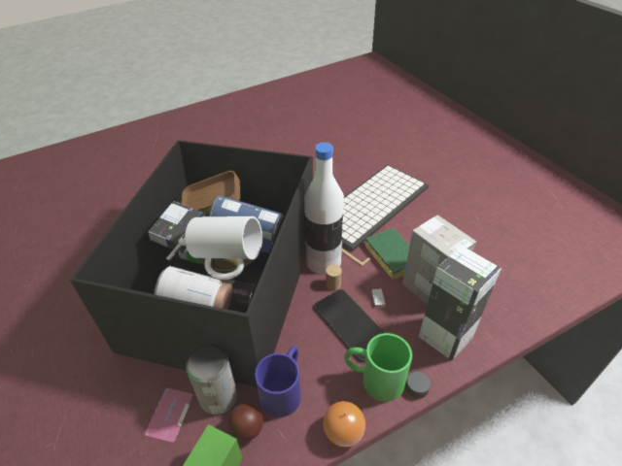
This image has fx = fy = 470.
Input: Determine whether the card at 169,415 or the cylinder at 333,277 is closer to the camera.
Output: The card
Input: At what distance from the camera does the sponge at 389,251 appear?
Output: 1.018m
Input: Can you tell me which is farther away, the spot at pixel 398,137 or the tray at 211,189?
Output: The spot at pixel 398,137
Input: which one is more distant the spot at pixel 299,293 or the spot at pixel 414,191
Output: The spot at pixel 414,191
